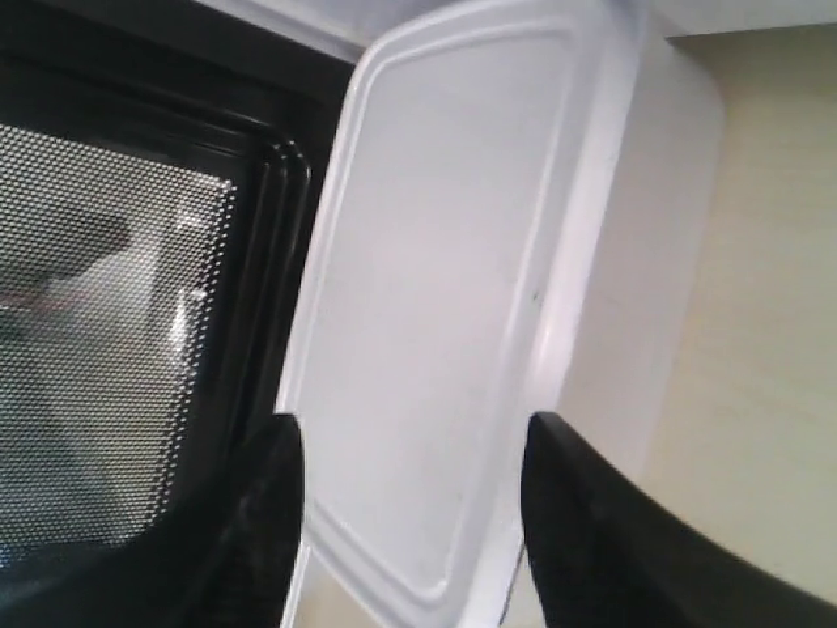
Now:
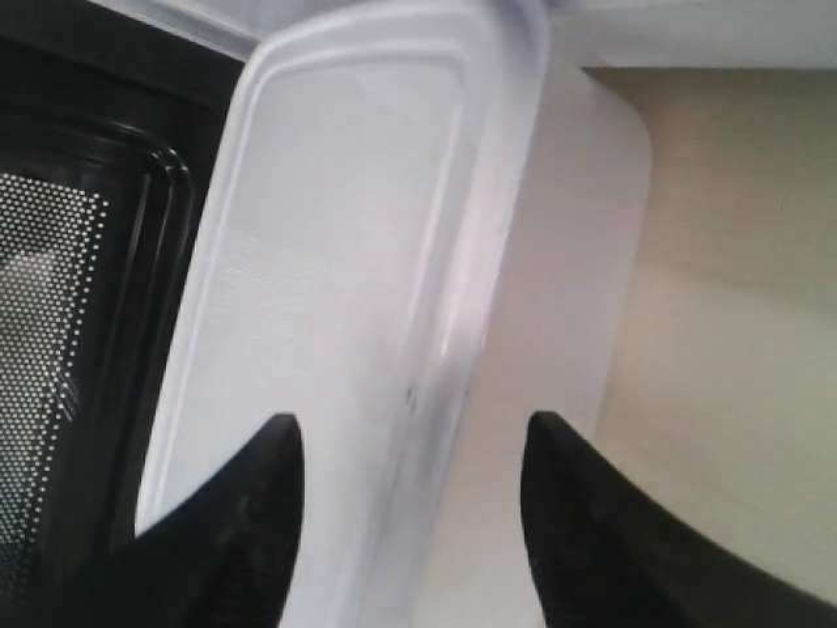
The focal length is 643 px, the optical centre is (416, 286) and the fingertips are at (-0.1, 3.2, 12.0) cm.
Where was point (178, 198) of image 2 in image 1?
[293, 183]
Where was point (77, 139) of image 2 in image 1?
[206, 130]
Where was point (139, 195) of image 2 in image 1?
[260, 182]
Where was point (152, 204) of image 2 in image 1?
[270, 190]
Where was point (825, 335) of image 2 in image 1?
out of view
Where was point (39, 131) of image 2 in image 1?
[177, 122]
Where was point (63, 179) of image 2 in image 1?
[195, 166]
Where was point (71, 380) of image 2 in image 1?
[199, 368]
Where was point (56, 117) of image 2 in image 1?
[192, 110]
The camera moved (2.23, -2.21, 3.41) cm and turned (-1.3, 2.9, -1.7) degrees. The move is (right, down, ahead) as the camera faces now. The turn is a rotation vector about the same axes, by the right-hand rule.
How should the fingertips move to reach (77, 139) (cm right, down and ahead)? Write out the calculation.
In image 1: (206, 130)
Lens distortion: small
Without the rotation = (206, 130) rotated by (1.3, -2.9, 1.7) degrees = (173, 105)
Parallax in x = 173 - 77 = 96 px
Pixels from centre = 173 - 416 = -243 px
Depth = (focal length * move right - pixels from centre * move ahead) / parallax = (643 * 2.23 - (-243) * 3.41) / 96 = (1433.89 - (-828.63)) / 96 = 2262.52 / 96 = 23.6 cm
Right of the camera ≈ -12.3 cm
Down from the camera ≈ -5.3 cm
Offset = (right, down, depth) - fingertips = (-12.3, -5.3, 23.6) - (-0.1, 3.2, 12.0) = (-12.2, -8.5, 11.6) cm
If I closed now, would that point be between the fingertips? no
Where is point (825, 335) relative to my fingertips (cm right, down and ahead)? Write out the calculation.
In image 1: out of view, so can't triangulate
Estimated depth ≈ 13.0 cm
Right of the camera = (x - centre x) * depth / focal length = (825 - 416) * 13.0 / 643 = 8.3 cm
Down from the camera = (y - centre y) * depth / focal length = (335 - 286) * 13.0 / 643 = 1.0 cm
Offset = (right, down, depth) - fingertips = (8.3, 1.0, 13.0) - (-0.1, 3.2, 12.0) = (8.4, -2.2, 1.0) cm
If I closed now, would that point be between the fingertips? no
